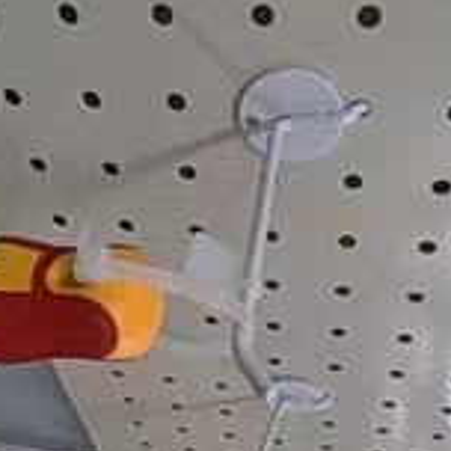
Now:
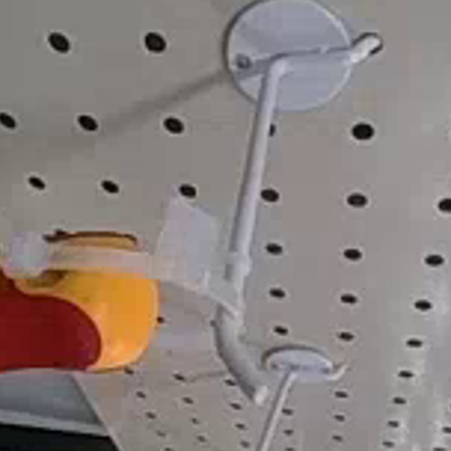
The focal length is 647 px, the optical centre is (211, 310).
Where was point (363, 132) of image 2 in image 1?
[353, 182]
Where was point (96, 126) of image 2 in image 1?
[118, 171]
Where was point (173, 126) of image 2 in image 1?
[187, 173]
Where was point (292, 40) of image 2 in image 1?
[294, 103]
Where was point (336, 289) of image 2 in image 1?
[327, 322]
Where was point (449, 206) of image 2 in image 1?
[428, 248]
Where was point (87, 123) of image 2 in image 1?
[110, 168]
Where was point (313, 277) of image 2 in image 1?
[306, 311]
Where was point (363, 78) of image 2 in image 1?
[354, 137]
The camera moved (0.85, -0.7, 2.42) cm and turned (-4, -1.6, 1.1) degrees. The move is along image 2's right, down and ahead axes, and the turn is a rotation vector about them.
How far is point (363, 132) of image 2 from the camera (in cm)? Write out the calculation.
Match in image 1: (353, 182)
Lens distortion: small
Without the rotation = (353, 182) rotated by (4, 1.6, -1.1) degrees = (372, 130)
Disparity in x = 372 - 363 = 9 px, too small to triangulate
Depth ≈ 18.9 cm
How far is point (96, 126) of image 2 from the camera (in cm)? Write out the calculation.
Match in image 1: (118, 171)
Lens distortion: small
Without the rotation = (118, 171) rotated by (4, 1.6, -1.1) degrees = (132, 125)
Disparity in x = 132 - 96 = 36 px
Pixels from centre = 132 - 211 = -79 px
Depth = (focal length · move right - pixels from centre · move ahead) / disparity = (647 · 0.85 - (-79) · 2.42) / 36 = (549.95 - (-191.18)) / 36 = 741.13 / 36 = 20.6 cm
